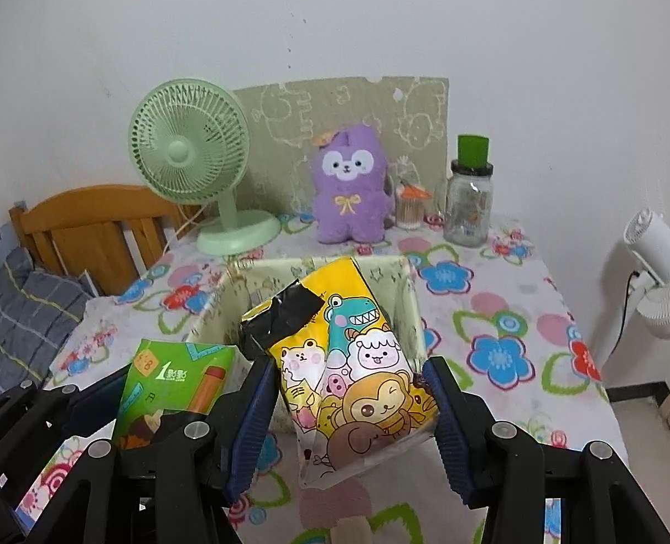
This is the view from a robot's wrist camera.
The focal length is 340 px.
Q: how far is the surface at (x=227, y=450) from the surface at (x=305, y=339) in real life
A: approximately 2.1 in
Q: Straight-line distance, the surface at (x=222, y=136) to the surface at (x=515, y=205)?
A: approximately 22.9 in
Q: Compute the depth of the surface at (x=222, y=136) in camera coordinates.
A: approximately 18.1 in
